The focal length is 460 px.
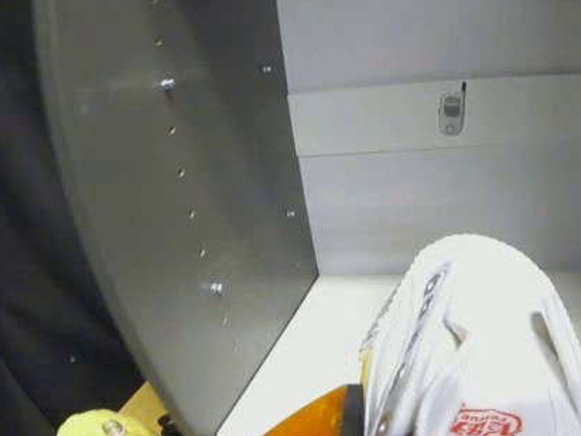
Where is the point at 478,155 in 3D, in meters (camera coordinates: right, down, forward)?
(0.183, -0.070, 0.423)

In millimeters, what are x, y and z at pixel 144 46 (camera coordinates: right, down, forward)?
(-86, -107, 236)

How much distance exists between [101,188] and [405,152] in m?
0.320

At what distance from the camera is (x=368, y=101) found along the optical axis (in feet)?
1.430

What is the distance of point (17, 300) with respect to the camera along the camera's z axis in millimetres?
782

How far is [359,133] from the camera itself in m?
0.454

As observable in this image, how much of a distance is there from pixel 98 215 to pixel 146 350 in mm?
86

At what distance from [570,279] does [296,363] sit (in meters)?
0.300

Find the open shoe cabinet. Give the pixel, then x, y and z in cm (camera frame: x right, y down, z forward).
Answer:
[438,87], at (13.8, -14.3, 40.7)

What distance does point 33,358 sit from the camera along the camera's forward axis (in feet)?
2.722

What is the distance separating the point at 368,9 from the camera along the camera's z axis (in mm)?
395

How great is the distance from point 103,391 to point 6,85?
673mm

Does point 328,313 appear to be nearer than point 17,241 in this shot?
Yes

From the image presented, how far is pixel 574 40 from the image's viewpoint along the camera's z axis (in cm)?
34.0

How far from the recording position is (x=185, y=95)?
0.914ft

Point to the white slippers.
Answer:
(481, 371)

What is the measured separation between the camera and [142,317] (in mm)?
233

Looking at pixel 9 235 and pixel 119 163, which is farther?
pixel 9 235

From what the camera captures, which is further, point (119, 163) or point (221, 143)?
point (221, 143)
